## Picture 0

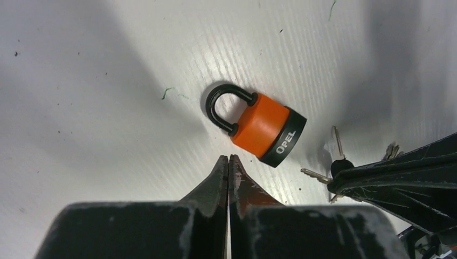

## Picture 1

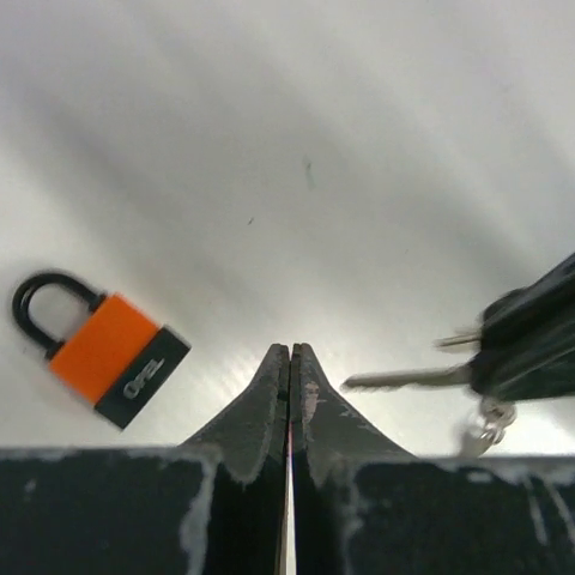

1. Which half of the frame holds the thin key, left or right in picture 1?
right
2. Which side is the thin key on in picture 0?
right
